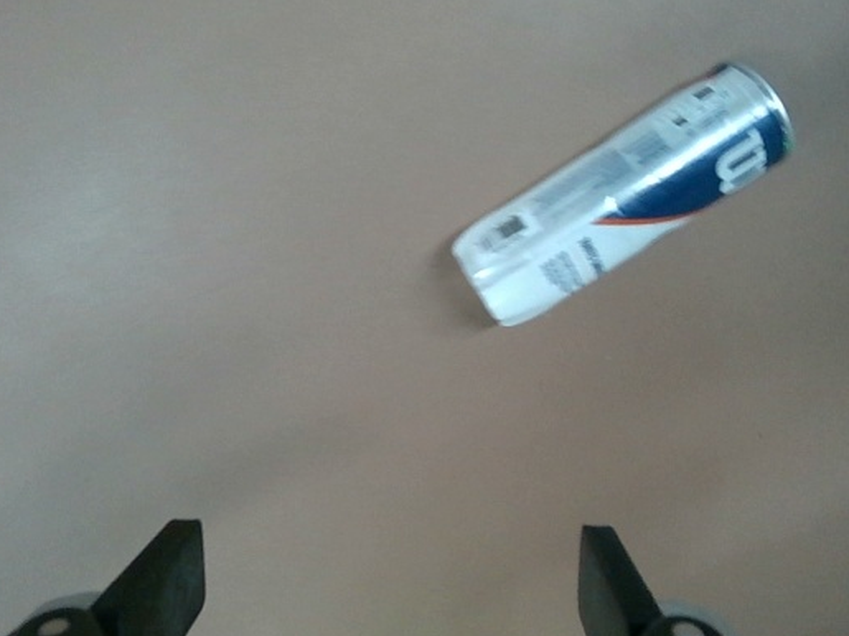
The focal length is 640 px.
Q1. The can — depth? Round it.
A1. Roughly 0.39 metres from the viewpoint.

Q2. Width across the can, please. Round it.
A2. It's about 0.07 metres across.

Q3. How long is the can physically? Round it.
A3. I make the can about 0.22 metres.

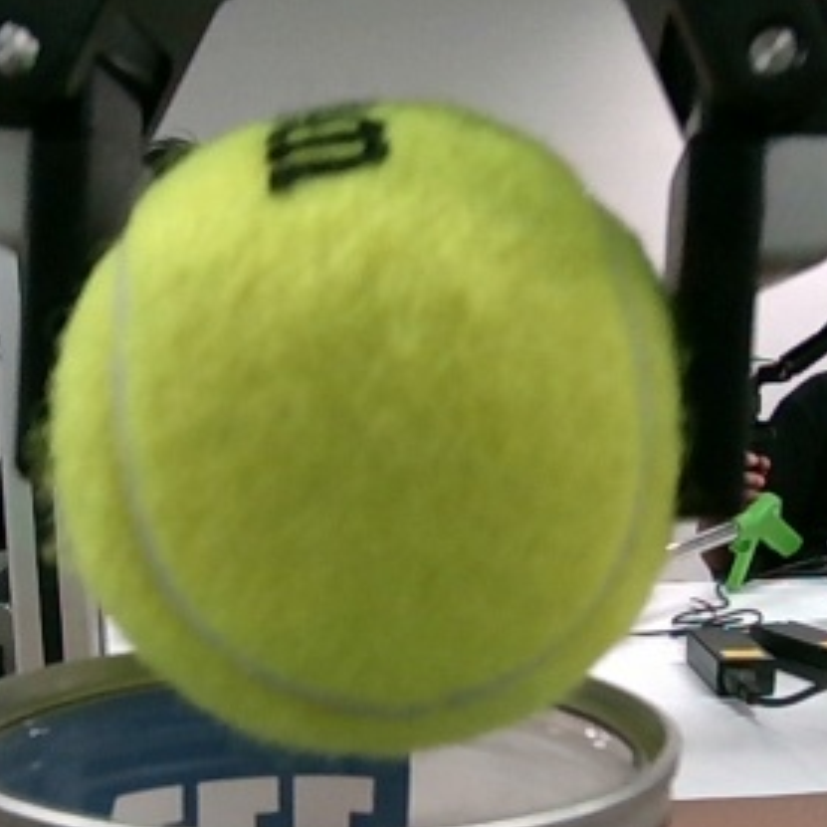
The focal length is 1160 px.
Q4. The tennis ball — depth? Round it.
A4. Roughly 0.09 metres from the viewpoint.

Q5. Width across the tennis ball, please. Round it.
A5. It's about 0.05 metres across.

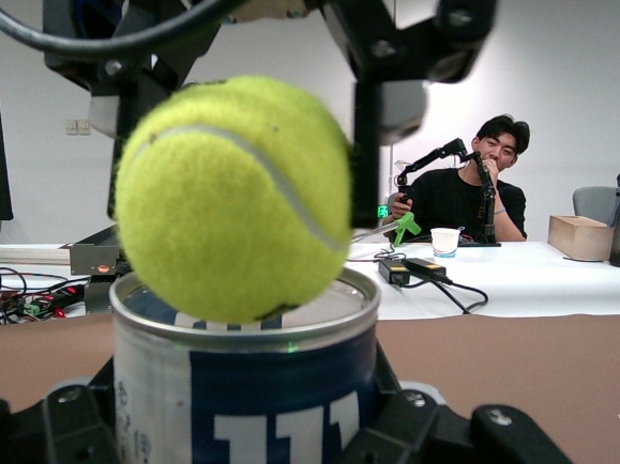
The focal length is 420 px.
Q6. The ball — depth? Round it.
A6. Roughly 0.08 metres from the viewpoint.

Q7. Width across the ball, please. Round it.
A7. It's about 0.05 metres across.

